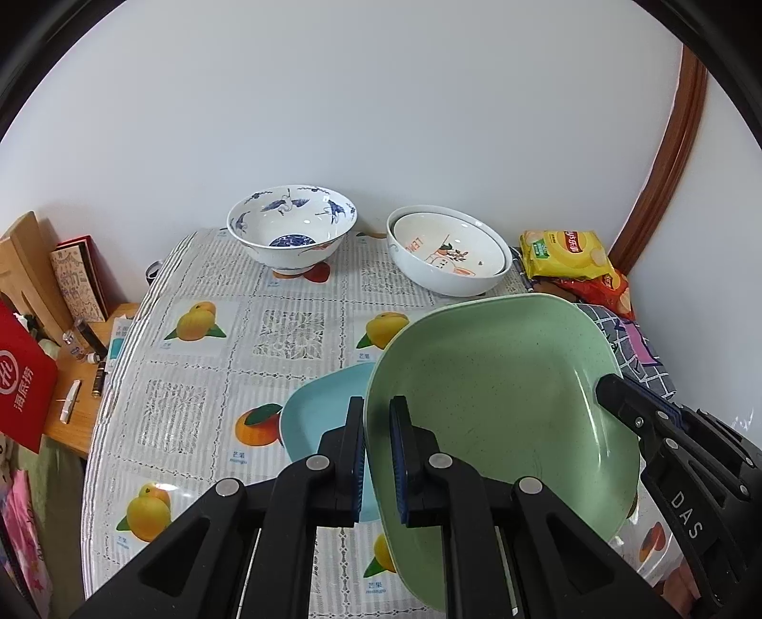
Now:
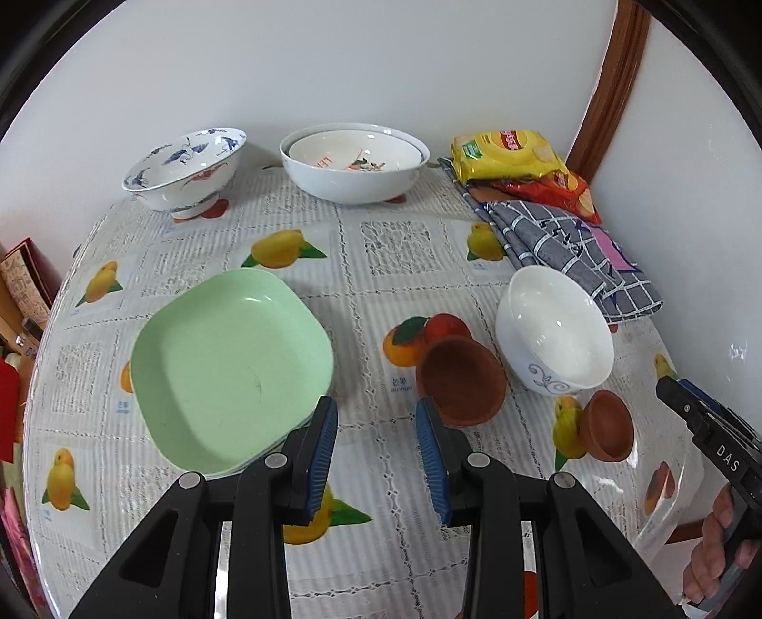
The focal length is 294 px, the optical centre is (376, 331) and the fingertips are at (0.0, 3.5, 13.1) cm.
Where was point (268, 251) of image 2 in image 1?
[380, 332]
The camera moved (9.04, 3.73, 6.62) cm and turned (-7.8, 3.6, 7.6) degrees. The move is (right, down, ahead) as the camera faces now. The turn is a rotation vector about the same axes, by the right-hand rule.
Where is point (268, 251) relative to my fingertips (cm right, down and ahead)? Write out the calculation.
In image 1: (380, 332)
Lens distortion: too large to triangulate
Depth by eye: about 27.7 cm
Right of the camera: about -11.0 cm
Down from the camera: about -8.2 cm
From the fingertips = (right, down, depth) - fingertips = (-11.0, -8.2, 27.7) - (0.0, 3.5, 13.1) = (-11.0, -11.7, 14.6) cm
Between the fingers? no
